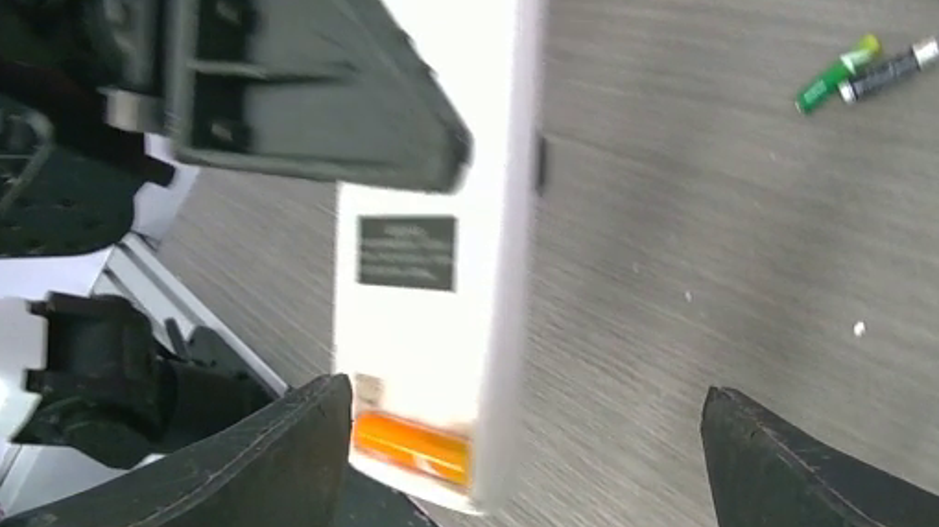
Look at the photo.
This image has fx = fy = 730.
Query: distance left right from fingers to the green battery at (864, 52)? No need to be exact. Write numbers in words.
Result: right by fifteen centimetres
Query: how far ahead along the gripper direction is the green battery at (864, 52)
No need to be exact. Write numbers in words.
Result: twenty-two centimetres
